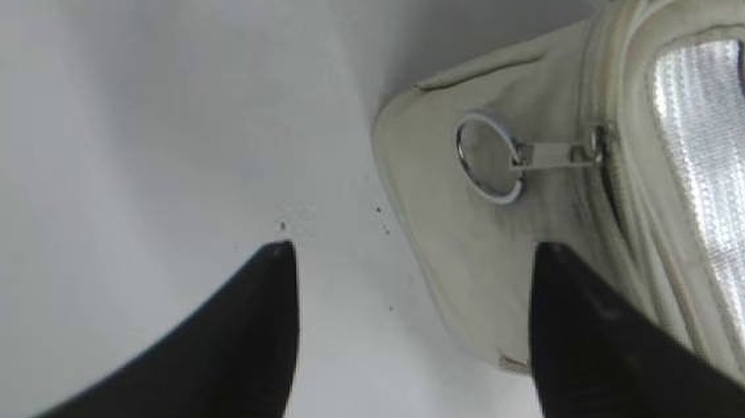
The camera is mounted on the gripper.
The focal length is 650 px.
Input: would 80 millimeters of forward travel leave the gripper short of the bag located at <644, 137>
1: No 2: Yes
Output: 1
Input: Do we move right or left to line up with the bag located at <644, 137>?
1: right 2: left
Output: 1
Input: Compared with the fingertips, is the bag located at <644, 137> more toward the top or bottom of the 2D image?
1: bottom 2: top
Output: 2
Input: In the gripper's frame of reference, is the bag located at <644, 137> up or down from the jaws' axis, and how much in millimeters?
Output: 10 millimeters up
